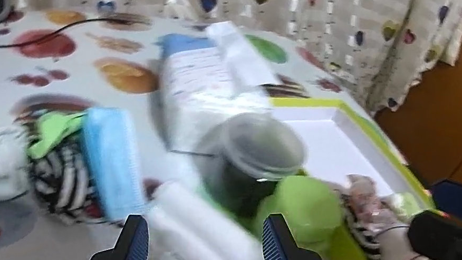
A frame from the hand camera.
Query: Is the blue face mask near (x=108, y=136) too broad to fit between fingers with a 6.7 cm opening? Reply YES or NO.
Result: NO
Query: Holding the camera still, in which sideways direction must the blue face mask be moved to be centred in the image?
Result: right
